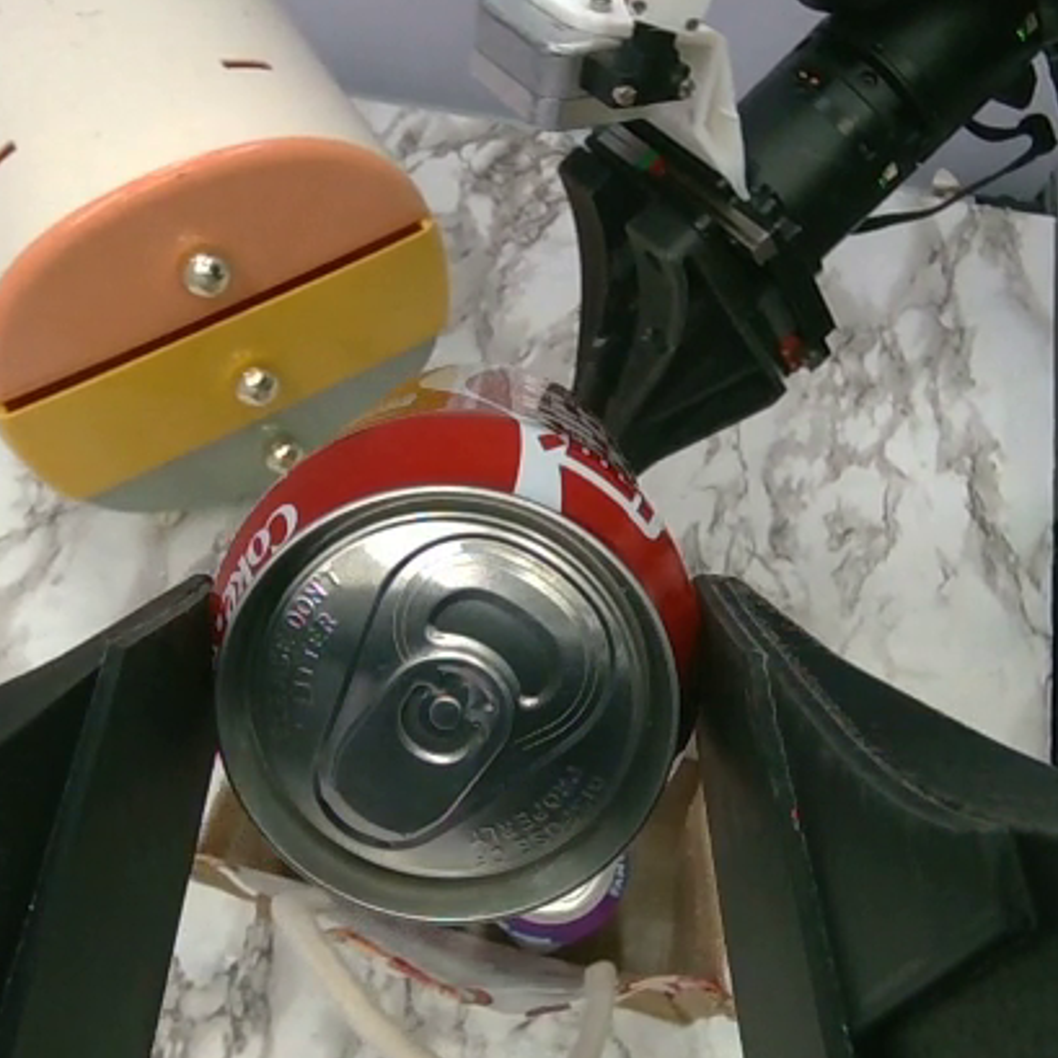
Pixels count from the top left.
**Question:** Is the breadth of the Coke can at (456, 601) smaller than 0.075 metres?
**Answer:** yes

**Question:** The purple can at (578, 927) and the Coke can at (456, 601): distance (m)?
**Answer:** 0.338

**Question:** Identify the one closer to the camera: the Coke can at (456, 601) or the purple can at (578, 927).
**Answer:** Coke can

